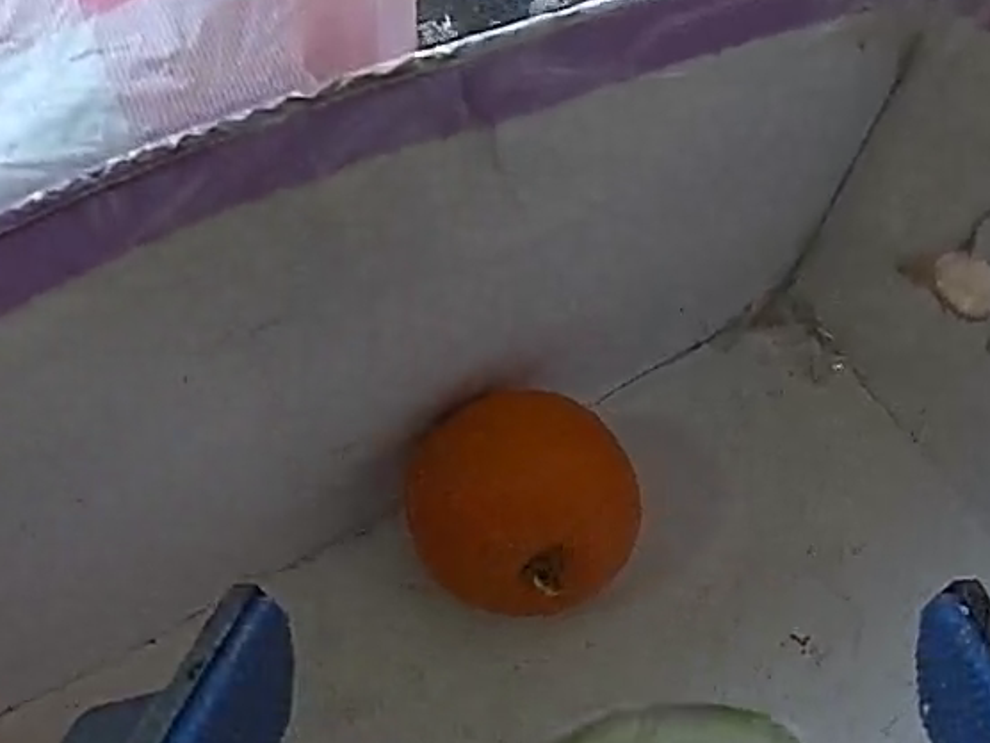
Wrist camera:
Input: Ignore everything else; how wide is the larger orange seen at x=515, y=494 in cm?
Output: 4.3
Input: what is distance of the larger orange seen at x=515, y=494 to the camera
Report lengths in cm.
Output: 19.5
